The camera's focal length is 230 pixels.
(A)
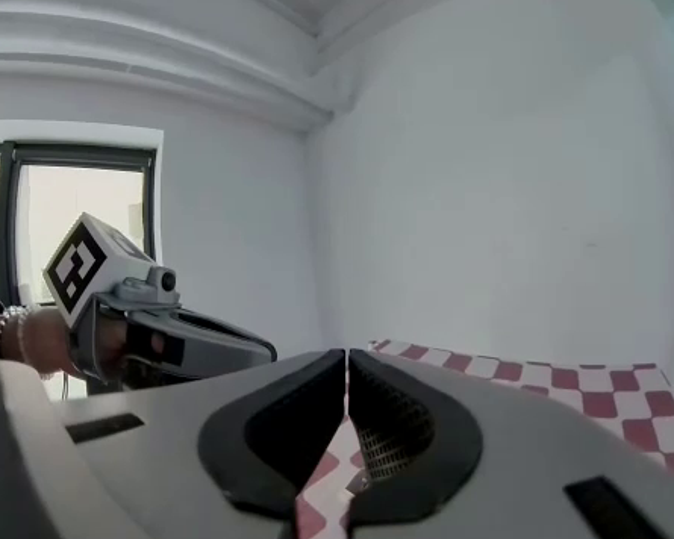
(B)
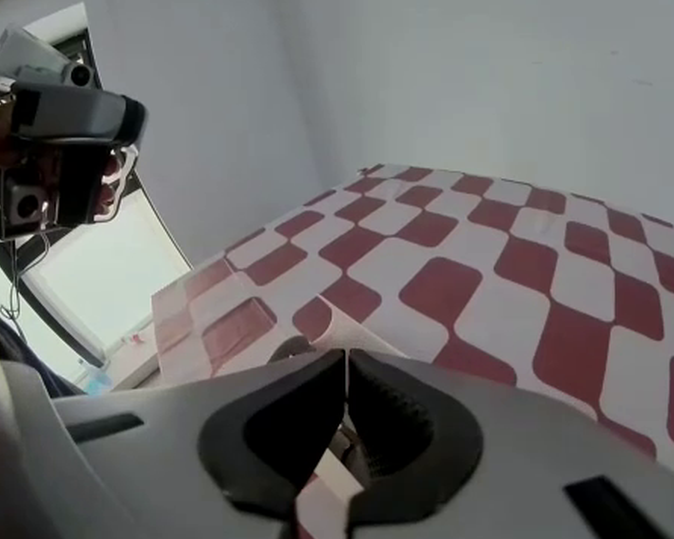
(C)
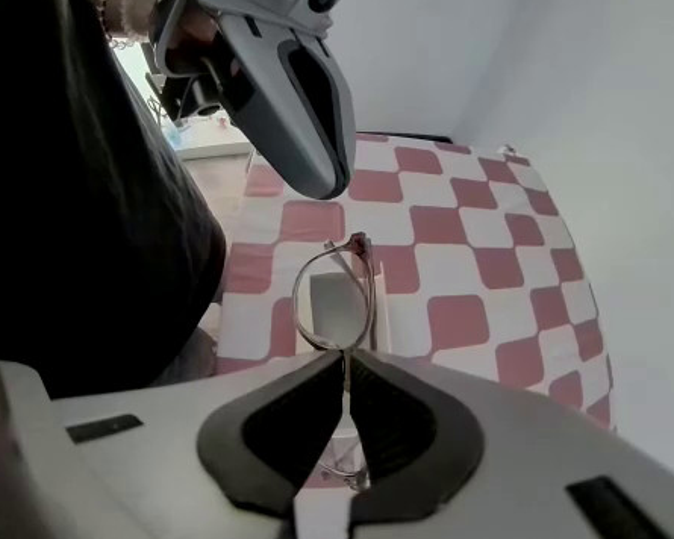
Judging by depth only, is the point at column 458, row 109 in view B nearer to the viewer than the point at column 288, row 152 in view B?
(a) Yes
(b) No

a

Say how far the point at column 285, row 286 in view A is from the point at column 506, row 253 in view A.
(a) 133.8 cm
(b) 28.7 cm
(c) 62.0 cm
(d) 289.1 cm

a

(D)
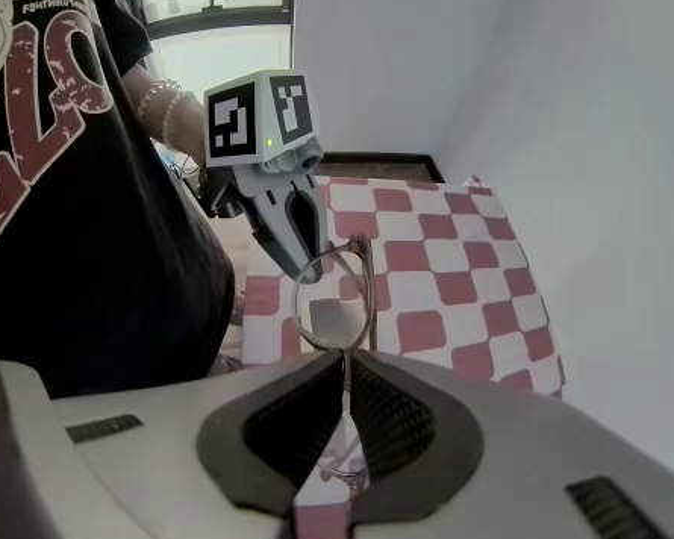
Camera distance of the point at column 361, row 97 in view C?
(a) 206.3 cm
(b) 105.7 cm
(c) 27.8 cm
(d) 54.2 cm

b

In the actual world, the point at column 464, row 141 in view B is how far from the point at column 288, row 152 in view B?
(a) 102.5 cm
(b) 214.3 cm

a

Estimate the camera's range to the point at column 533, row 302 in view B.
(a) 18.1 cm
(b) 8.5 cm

a

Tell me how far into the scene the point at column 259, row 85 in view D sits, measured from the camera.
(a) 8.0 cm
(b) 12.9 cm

b

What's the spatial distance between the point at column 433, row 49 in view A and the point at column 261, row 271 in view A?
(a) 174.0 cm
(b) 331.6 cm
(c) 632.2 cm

a

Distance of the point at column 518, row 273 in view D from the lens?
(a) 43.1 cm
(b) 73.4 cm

a

